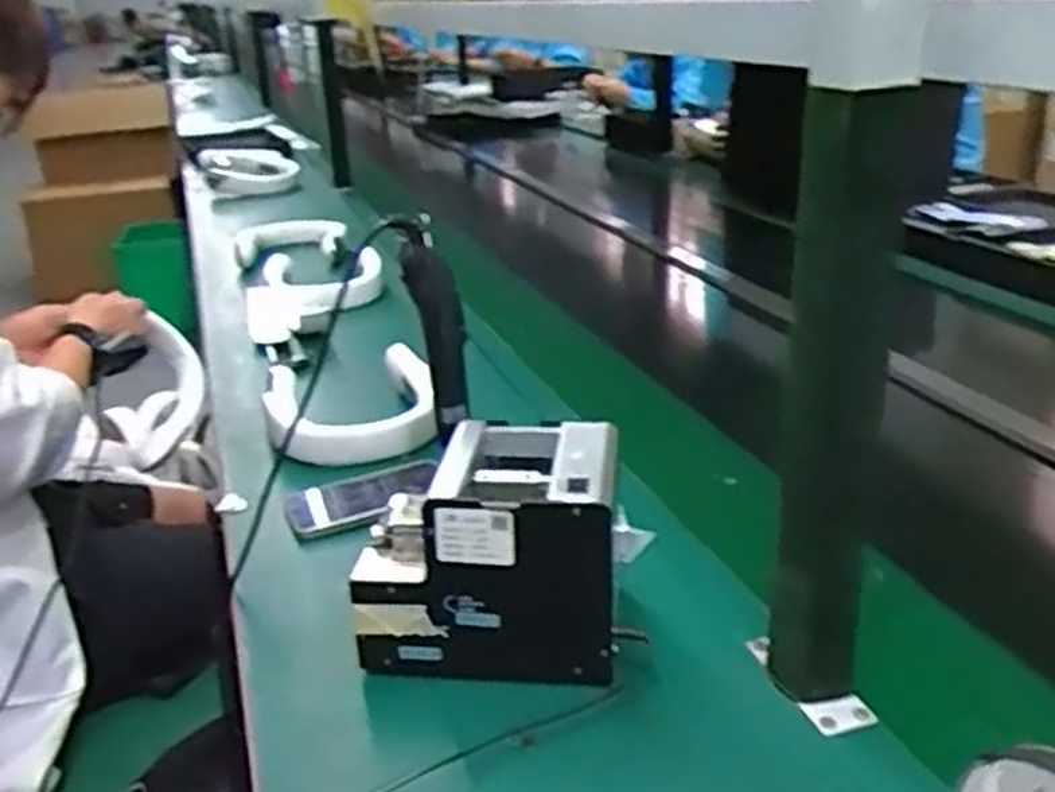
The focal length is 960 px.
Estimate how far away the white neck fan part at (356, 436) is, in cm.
106.6
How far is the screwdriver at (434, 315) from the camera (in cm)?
81.5
